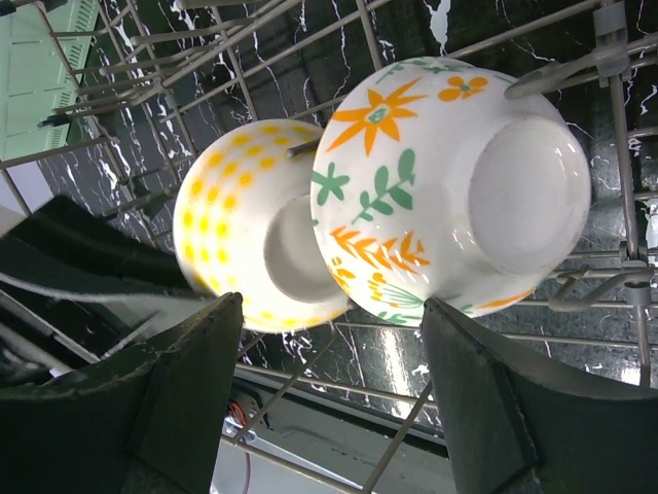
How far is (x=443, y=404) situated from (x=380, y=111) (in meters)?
0.100

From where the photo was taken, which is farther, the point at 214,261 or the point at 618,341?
the point at 618,341

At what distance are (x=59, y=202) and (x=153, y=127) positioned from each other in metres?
0.243

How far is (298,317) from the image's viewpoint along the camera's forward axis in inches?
7.96

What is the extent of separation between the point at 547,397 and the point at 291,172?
147mm

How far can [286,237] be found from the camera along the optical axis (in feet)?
0.614

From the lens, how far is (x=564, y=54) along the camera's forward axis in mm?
206

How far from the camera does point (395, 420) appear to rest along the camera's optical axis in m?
0.436

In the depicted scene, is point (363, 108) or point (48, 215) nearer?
point (363, 108)

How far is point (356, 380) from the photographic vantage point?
44.1cm

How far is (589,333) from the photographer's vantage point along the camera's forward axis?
0.267m

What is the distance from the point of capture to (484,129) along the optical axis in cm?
12.7

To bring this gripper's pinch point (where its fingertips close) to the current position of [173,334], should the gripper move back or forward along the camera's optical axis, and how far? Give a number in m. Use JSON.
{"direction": "back", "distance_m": 0.048}

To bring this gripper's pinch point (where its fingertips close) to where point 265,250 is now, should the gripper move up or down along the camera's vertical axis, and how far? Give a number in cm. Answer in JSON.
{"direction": "up", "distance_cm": 2.0}

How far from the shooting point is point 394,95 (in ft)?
0.475

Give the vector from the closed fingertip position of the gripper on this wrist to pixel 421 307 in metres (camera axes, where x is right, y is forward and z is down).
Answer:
(0.035, 0.004, 0.002)

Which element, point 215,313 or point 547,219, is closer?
point 215,313

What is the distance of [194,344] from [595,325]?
0.868ft

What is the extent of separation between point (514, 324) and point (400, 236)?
20.2cm

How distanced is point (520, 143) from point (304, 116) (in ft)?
0.713

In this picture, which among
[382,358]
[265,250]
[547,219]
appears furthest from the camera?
[382,358]

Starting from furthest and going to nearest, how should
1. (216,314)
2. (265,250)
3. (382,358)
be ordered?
(382,358) → (265,250) → (216,314)

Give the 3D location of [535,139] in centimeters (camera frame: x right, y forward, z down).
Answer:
(6.7, 13.2, -3.7)

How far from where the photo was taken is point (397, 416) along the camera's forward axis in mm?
430

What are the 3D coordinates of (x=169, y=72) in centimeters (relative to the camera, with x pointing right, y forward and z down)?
(-15.7, 38.2, -17.1)

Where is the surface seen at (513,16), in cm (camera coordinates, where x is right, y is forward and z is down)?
(9.6, 21.2, -12.5)

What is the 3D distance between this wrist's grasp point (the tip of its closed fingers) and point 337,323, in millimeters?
265
